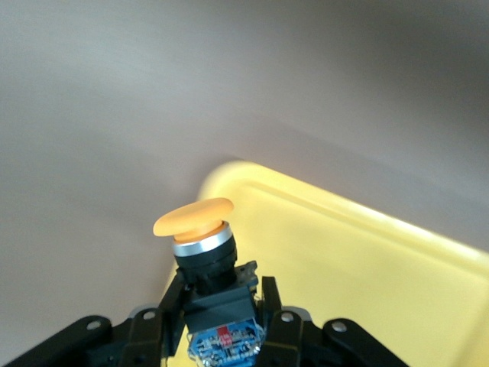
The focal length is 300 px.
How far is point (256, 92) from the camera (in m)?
0.27
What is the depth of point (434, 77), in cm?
26.8
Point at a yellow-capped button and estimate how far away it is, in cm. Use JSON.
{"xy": [195, 221], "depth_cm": 12.8}
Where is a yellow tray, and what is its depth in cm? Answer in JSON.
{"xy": [341, 259], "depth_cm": 29.2}
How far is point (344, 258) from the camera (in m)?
0.29
